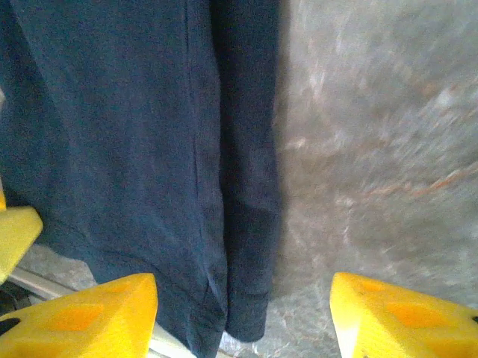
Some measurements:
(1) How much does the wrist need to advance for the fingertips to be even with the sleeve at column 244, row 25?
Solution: 1.5 inches
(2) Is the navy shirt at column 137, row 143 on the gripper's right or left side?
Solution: left
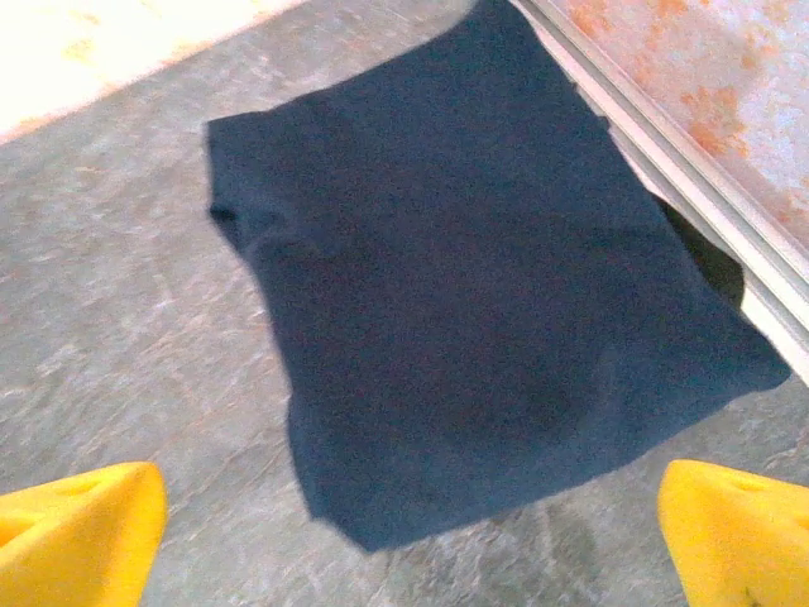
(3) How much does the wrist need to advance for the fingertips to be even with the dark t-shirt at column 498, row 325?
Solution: 3.6 inches
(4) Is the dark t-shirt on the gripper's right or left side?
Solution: right
